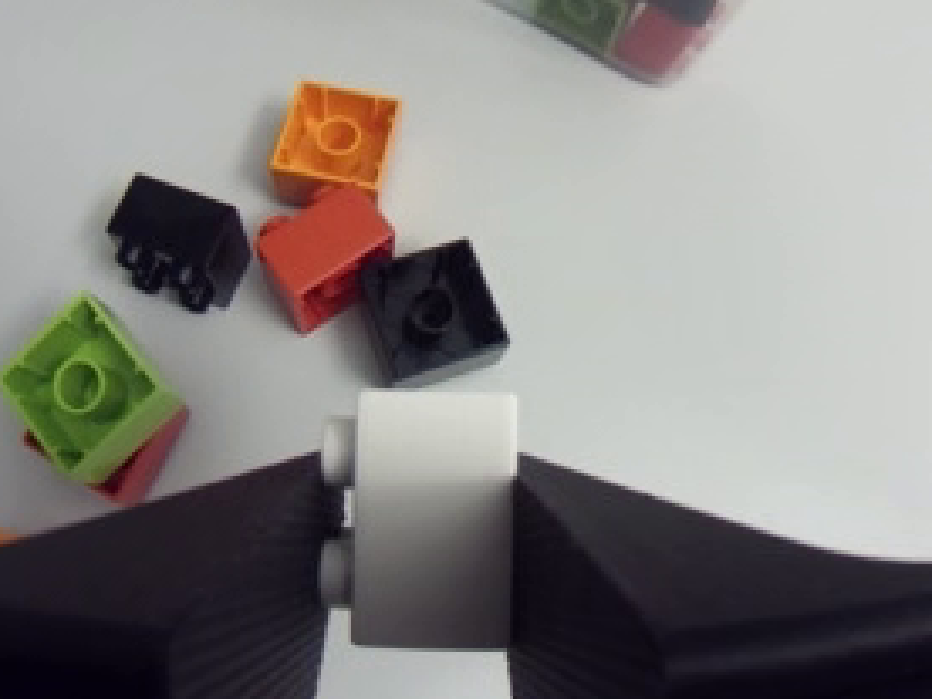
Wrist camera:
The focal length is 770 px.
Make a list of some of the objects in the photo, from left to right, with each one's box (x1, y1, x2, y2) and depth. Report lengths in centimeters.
- black toy brick: [108, 176, 250, 314], 19.2 cm
- orange toy brick: [257, 186, 395, 334], 19.2 cm
- orange toy brick: [270, 81, 402, 206], 22.4 cm
- black toy brick: [361, 240, 510, 388], 20.5 cm

